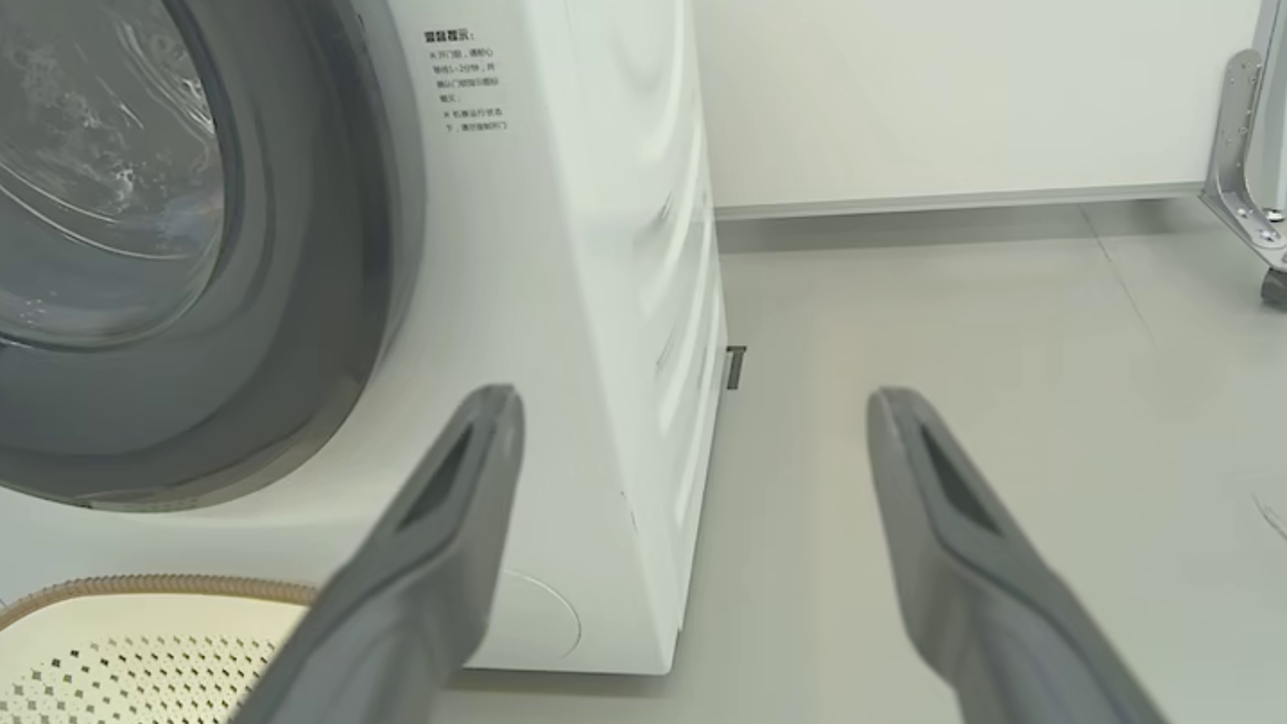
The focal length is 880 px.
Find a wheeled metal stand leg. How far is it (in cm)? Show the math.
Position in the image: (1255, 223)
Opposite edges: (1222, 85), (1280, 309)
Size in the image = √((1280 - 1222)² + (309 - 85)²) = 231 px
True size ≈ 25.7 cm
Distance = focal length × true size / size in the image = 880 × 25.7 / 231 = 97.9 cm
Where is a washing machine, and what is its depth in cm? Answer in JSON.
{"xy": [108, 17], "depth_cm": 42.7}
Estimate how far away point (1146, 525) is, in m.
0.71
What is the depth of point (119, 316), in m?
0.50
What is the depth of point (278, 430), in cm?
46.2
